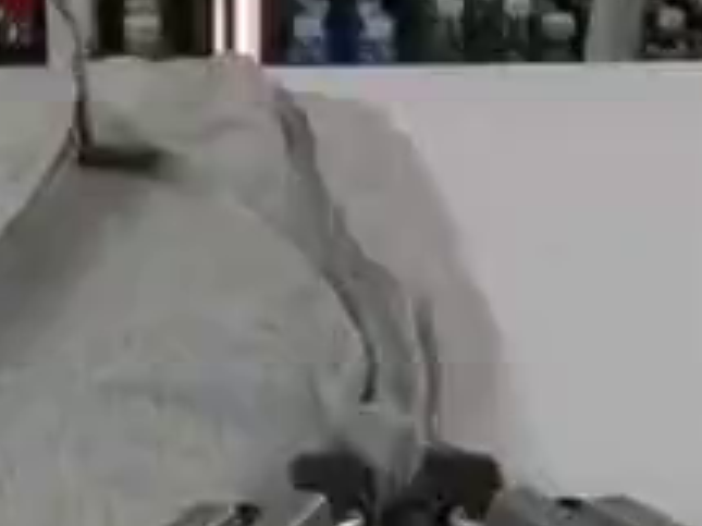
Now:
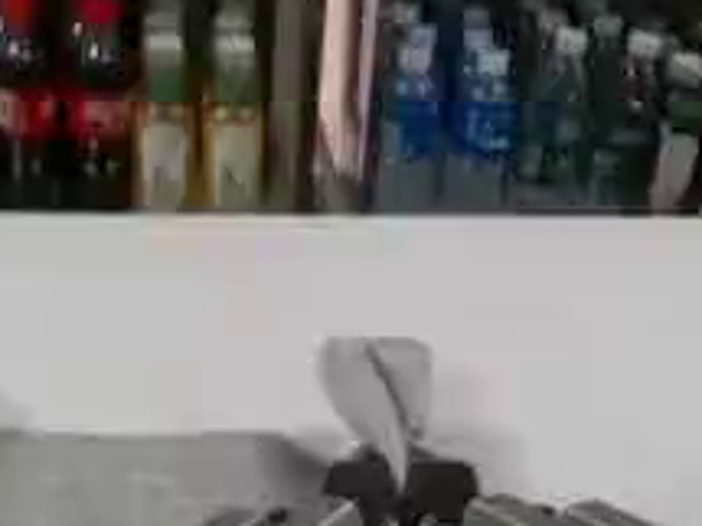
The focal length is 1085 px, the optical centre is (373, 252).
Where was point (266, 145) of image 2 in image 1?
hidden
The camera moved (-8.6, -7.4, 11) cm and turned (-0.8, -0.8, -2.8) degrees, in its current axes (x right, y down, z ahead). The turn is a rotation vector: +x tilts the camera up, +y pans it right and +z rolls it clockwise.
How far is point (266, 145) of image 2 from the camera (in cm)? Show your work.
Same point in image 1: hidden, so can't triangulate
Depth by eye ≈ 112.4 cm
